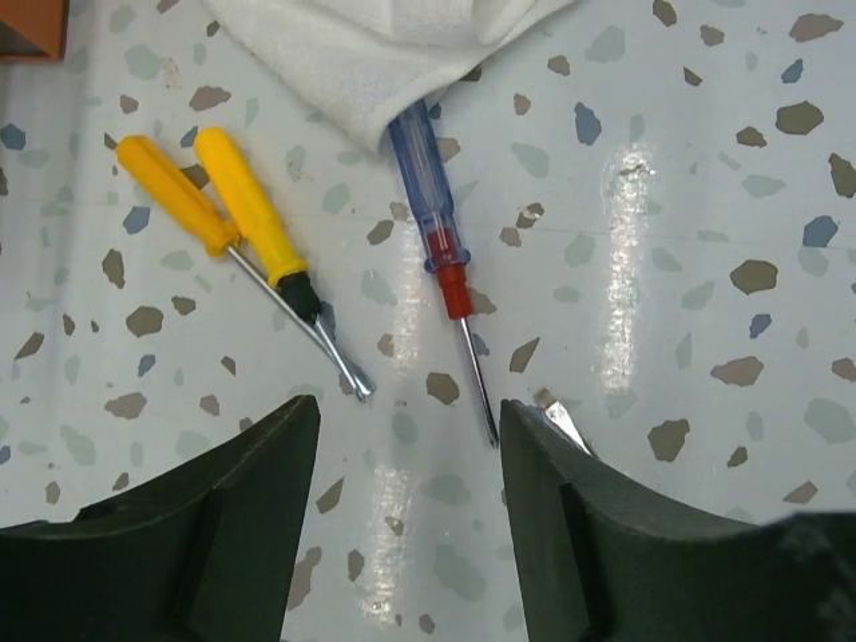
**Question:** After flipping this image so left swaps with right, is the yellow-handled screwdriver at column 147, row 163 on the right or left?
**Answer:** right

**Question:** Which one, the blue-handled screwdriver at column 411, row 133 or the yellow-handled screwdriver at column 147, row 163, is not the rightmost of the two?
**Answer:** the yellow-handled screwdriver

**Question:** If the hand sits mid-frame, which side of it, left or right, has more room to spare because of the orange box at column 36, row 36?
**Answer:** right

**Question:** Which way must the camera pan, left or right, for the orange box at column 36, row 36 to leave the frame without ever passing the middle?
**Answer:** right

